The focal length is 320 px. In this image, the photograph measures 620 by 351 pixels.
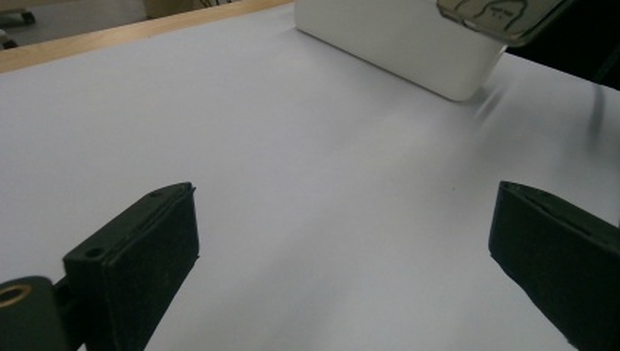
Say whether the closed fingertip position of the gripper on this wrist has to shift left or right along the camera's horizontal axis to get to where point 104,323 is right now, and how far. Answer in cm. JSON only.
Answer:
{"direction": "left", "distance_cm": 4.7}

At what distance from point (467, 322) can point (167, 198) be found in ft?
0.606

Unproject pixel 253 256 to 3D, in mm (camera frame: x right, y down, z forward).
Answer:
(-35, 50, 198)

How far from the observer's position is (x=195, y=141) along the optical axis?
265mm

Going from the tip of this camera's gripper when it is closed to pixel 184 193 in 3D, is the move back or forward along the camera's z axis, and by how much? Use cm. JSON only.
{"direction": "back", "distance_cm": 3.2}

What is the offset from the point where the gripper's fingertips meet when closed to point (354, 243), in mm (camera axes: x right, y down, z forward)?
(20, 38, 100)

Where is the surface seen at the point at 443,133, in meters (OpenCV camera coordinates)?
(0.133, -0.042, 0.316)

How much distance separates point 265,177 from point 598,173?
1.031 ft

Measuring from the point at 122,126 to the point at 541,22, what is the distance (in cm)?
33.6

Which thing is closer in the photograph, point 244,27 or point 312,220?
point 312,220

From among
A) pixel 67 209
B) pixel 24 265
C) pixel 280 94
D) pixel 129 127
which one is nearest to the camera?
pixel 24 265

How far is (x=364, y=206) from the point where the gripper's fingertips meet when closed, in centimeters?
12.9

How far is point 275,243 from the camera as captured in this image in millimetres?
206

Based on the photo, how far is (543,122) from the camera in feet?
1.162

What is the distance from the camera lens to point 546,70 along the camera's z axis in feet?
1.505

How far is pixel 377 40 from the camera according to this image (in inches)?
14.76

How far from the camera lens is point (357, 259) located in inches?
8.08

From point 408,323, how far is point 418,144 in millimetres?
172

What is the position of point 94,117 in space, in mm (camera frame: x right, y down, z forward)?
(-185, -50, 270)

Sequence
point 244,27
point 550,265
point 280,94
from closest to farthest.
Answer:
1. point 550,265
2. point 280,94
3. point 244,27

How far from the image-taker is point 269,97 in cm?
32.5

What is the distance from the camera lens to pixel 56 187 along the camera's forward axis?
0.215 meters

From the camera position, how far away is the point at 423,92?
1.211 feet

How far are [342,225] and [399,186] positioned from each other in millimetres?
66

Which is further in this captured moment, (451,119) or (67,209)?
(451,119)

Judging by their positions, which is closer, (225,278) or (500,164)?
(225,278)

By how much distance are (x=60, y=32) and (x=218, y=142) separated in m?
1.909
